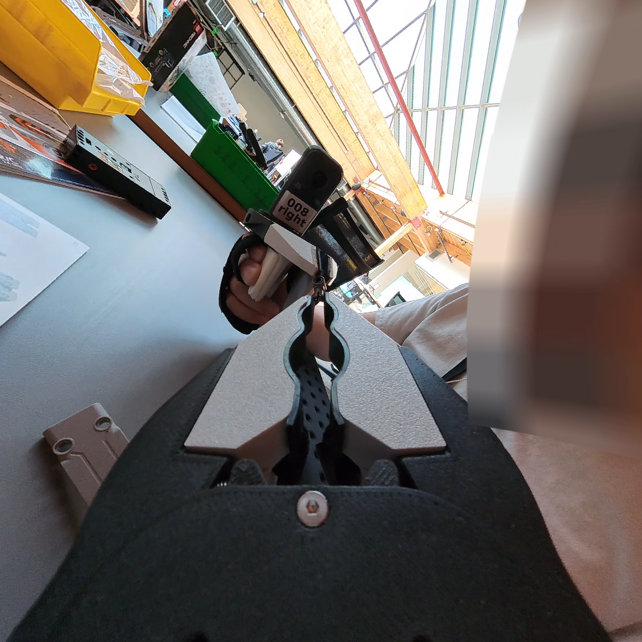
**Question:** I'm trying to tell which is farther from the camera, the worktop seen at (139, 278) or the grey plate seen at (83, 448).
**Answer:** The worktop sits farther back.

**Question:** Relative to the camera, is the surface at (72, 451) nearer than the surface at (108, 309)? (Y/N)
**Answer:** Y.

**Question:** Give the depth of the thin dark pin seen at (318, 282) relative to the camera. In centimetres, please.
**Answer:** Somewhere near 15.8 centimeters.

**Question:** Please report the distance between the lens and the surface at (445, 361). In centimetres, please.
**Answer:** Looks like 36.2 centimeters.

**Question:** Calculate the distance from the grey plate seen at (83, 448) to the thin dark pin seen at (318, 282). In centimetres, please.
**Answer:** It comes to 14.3 centimeters.

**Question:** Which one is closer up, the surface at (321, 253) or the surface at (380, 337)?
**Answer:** The surface at (380, 337) is closer to the camera.

